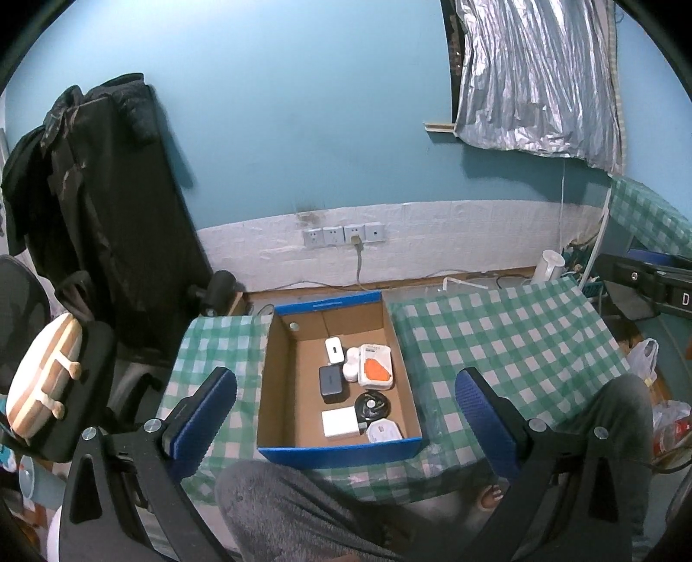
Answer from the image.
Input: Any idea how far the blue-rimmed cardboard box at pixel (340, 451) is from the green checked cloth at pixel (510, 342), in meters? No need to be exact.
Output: 0.46
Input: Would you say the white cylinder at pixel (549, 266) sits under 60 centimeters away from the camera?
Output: no
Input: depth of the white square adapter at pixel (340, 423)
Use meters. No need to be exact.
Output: 0.40
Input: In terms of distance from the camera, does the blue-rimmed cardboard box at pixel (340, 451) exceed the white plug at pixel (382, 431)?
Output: no
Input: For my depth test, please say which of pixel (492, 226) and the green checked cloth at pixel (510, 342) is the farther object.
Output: pixel (492, 226)
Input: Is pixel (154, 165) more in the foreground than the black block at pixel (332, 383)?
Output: no
